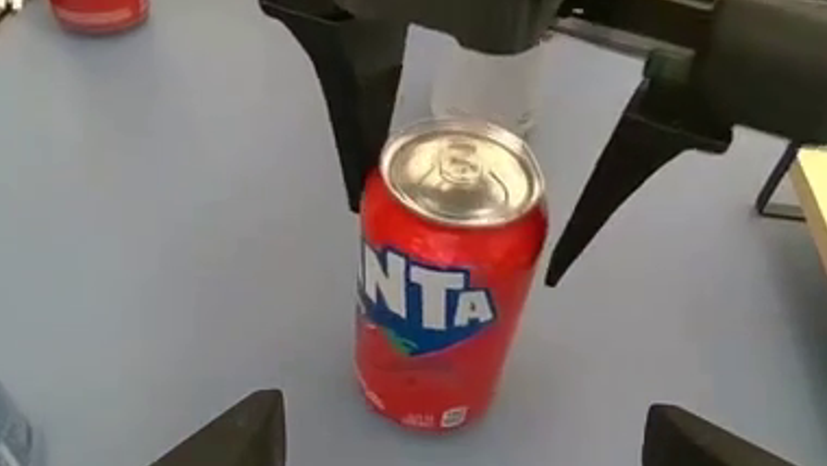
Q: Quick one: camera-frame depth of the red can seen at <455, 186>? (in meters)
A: about 0.221 m
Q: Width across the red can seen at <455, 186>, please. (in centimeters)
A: about 5.8 cm
